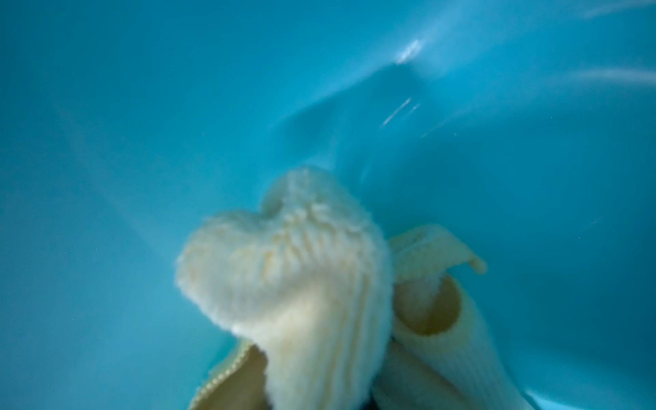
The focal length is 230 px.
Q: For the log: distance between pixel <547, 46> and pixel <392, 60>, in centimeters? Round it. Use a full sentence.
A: Between pixel <547, 46> and pixel <392, 60>, the distance is 4 cm.
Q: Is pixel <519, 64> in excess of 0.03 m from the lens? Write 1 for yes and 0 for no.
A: 1
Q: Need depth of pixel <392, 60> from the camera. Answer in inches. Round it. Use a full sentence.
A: Along the camera's viewing axis, pixel <392, 60> is 2 in out.
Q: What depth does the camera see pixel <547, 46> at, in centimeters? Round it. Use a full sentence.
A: The distance from the camera to pixel <547, 46> is 6 cm.
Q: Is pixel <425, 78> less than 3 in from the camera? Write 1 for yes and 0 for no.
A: 1
